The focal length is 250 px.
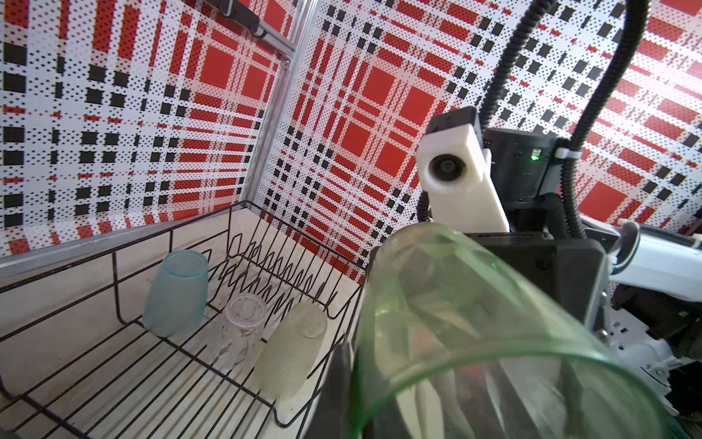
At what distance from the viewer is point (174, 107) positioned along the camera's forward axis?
500 mm

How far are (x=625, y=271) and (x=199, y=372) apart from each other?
1.813ft

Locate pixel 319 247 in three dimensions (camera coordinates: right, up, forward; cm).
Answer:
(-12.0, -9.3, 79.8)

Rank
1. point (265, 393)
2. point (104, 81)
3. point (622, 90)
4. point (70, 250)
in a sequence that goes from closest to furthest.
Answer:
point (265, 393)
point (104, 81)
point (70, 250)
point (622, 90)

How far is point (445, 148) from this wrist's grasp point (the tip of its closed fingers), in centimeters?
11.2

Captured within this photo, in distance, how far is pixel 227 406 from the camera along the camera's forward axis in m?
0.334

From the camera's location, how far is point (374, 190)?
2.343ft

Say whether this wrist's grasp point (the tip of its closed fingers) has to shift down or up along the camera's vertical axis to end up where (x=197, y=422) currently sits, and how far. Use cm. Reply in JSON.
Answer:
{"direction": "down", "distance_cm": 19.0}

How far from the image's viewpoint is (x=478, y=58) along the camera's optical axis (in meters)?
0.574

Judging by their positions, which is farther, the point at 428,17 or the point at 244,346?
the point at 428,17

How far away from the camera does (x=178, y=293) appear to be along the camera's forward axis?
1.081 feet

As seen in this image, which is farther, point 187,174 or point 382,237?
point 382,237

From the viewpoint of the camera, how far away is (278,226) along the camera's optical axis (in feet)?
2.741

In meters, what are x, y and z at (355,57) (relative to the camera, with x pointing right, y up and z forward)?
(-0.002, 0.393, 0.652)

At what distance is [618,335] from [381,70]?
0.661m

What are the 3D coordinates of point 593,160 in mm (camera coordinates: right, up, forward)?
(531, 120, 552)

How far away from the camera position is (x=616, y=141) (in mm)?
533

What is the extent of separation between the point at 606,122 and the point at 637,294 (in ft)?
1.345

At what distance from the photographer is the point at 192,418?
0.308 m

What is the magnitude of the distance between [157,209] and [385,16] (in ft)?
2.312

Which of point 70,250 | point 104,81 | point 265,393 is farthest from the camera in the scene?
point 70,250

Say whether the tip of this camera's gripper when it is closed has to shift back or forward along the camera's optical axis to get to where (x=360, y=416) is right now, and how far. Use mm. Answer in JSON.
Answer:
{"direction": "back", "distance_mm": 33}

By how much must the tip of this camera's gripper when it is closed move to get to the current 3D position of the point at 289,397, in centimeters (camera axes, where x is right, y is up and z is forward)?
(-9.7, -19.3, 26.2)

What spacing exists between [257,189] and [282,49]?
1.301 feet

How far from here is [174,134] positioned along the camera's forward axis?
0.530 m

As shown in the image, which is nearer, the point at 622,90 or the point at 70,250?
the point at 70,250

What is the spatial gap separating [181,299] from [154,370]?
0.093 meters
